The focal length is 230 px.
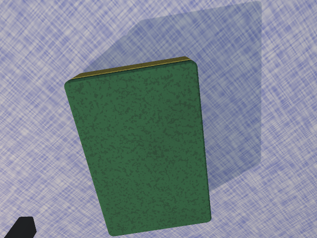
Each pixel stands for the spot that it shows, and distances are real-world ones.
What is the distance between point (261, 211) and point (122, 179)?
0.12 meters

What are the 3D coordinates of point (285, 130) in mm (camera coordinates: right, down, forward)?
(88, 8, 161)

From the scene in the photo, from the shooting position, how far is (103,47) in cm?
13.7

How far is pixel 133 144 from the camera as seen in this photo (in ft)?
0.43

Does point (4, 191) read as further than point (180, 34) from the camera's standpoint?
Yes

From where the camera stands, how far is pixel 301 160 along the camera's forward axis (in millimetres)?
170

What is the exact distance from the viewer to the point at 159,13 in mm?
132

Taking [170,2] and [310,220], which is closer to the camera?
[170,2]

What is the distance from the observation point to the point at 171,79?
11.9cm

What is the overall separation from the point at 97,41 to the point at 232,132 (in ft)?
0.35

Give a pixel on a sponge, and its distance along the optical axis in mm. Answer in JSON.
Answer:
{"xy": [144, 143], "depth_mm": 132}

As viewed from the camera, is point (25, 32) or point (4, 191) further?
point (4, 191)

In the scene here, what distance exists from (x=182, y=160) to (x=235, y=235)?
0.346 ft

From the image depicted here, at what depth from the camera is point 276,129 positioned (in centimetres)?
16.1

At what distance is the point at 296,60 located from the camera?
0.474ft

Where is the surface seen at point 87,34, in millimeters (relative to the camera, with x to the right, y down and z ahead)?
(-41, -49, 134)

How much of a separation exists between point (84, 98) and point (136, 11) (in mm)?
58

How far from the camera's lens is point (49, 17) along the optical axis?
0.13m
